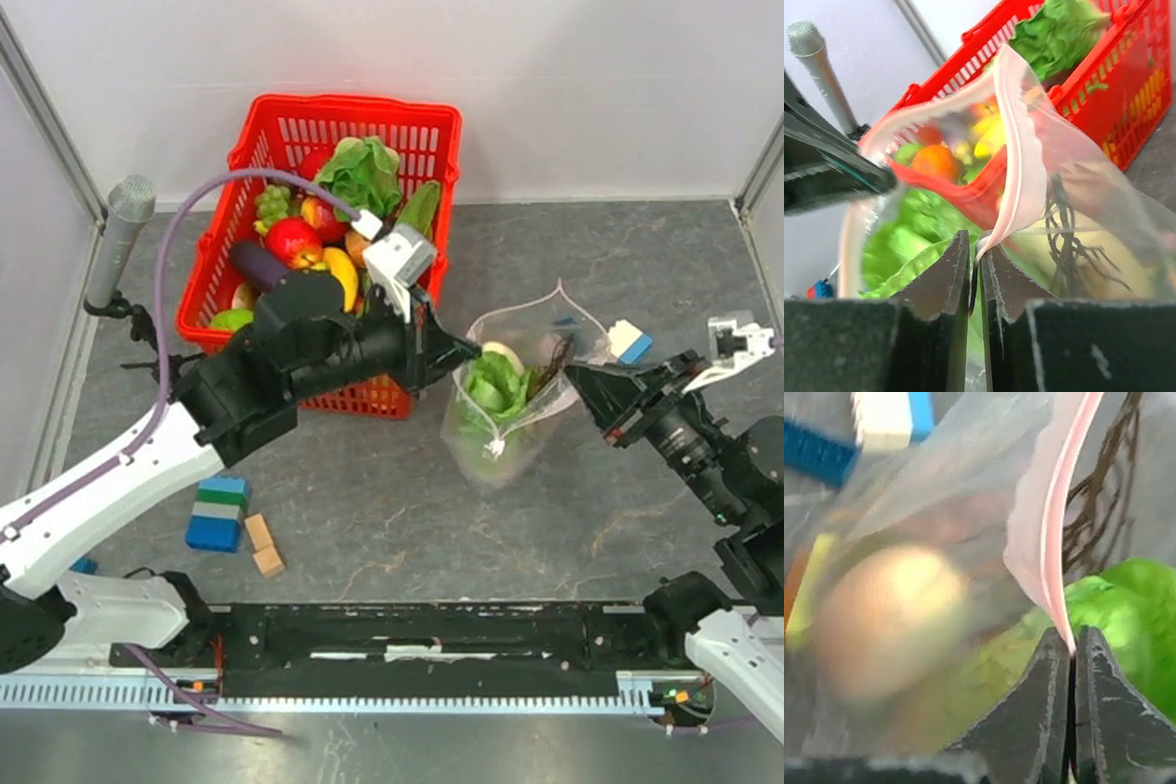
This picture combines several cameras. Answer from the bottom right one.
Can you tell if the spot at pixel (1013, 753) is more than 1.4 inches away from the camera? yes
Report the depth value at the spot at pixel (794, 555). 50.9 centimetres or so.
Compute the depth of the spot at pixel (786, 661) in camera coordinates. Depth: 47.4 centimetres.
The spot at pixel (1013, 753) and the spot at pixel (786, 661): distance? Close to 42.0 centimetres.
